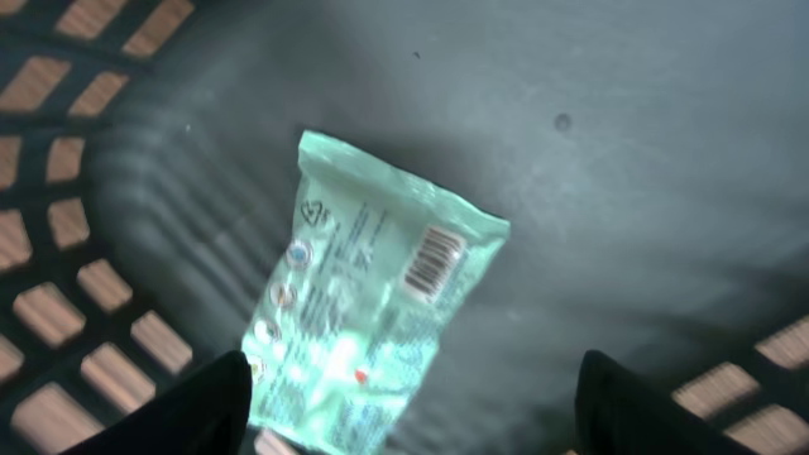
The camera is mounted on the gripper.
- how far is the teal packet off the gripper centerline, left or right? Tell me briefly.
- About 0.9 centimeters to the left.
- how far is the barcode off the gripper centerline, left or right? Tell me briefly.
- About 1.5 centimeters to the right.
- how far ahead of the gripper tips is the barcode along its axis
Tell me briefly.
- About 6.9 centimeters, forward only.
